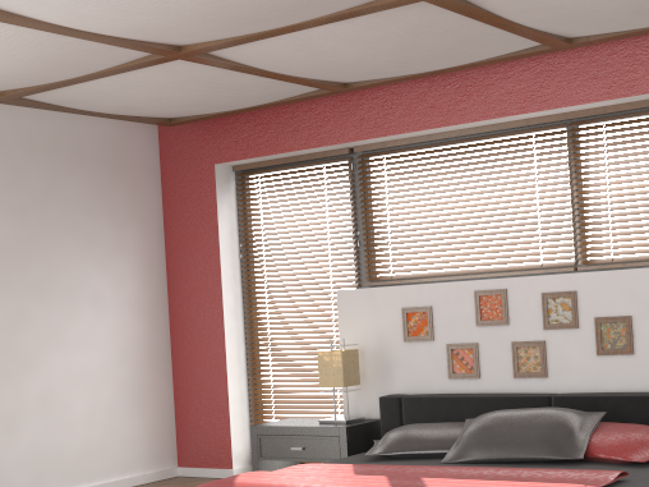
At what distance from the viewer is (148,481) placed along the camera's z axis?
7.53m

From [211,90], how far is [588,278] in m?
2.29

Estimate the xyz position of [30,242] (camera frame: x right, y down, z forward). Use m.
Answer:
(-1.79, -0.01, 6.93)

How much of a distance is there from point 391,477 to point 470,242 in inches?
87.6

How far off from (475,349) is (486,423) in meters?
0.91

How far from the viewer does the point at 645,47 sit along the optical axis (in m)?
5.90

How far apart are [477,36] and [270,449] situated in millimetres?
2703

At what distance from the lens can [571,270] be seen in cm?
629

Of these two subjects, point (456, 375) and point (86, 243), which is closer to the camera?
point (456, 375)

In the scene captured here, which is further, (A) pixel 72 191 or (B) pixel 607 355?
(A) pixel 72 191

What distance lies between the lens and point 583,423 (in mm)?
5303

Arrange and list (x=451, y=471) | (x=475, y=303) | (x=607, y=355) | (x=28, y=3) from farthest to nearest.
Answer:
(x=475, y=303) > (x=607, y=355) > (x=451, y=471) > (x=28, y=3)

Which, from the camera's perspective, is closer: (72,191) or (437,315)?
(437,315)

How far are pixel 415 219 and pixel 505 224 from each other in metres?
0.59

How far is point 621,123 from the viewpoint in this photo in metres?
6.15

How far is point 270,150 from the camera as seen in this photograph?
735cm

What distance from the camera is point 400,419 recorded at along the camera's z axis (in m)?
6.41

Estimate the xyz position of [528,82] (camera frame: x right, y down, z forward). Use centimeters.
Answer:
(113, -89, 628)

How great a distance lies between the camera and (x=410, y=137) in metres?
6.91

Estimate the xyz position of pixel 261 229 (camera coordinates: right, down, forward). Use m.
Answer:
(-0.42, -0.09, 7.62)

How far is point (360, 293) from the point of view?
22.3 ft

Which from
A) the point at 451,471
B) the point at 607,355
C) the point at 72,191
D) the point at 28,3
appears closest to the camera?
the point at 28,3

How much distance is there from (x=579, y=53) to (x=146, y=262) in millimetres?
3250
